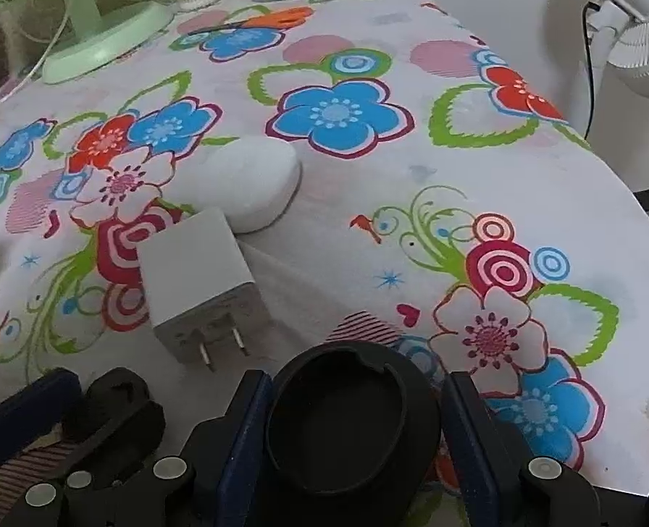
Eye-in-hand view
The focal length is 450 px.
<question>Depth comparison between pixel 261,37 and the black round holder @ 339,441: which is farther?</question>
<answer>Pixel 261,37.</answer>
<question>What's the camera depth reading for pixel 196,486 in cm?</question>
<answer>7.4 centimeters.</answer>
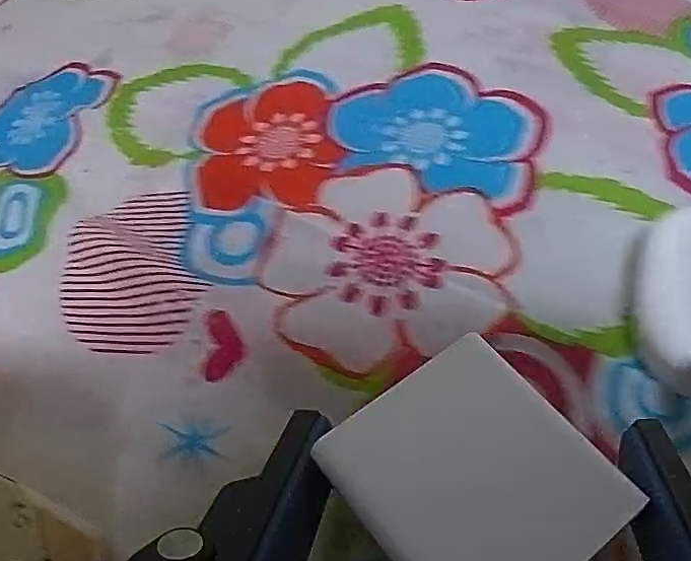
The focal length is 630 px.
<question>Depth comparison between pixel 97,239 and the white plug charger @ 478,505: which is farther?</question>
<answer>Pixel 97,239.</answer>
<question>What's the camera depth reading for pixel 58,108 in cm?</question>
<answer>24.8 centimeters.</answer>
